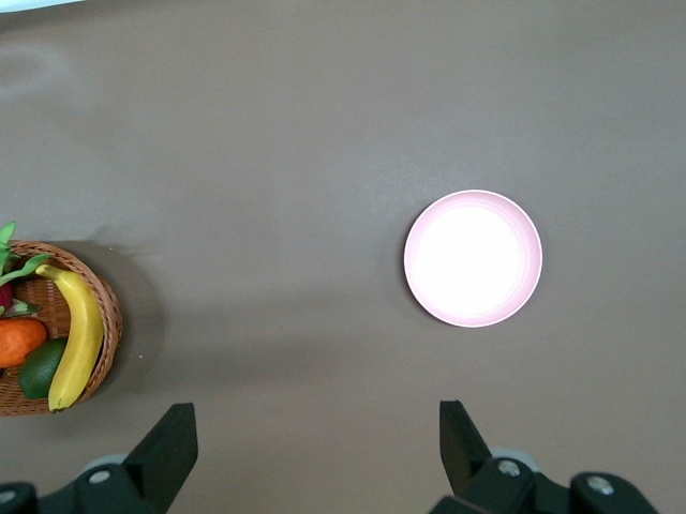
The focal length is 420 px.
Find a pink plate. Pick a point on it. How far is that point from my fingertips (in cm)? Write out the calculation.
Where the fingertips would meet: at (318, 409), depth ≈ 16.4 cm
Pink plate: at (472, 258), depth ≈ 61.2 cm
Ahead = object depth - fingertip depth = 61.2 - 16.4 = 44.8 cm
Right of the fingertips ≈ 19.7 cm
Down from the fingertips ≈ -6.0 cm
Distance = √(ahead² + right² + down²) = √(44.8² + 19.7² + (-6.0)²) = 49.3 cm
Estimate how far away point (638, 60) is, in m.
0.596
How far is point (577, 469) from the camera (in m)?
0.627
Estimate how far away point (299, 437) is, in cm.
63.8
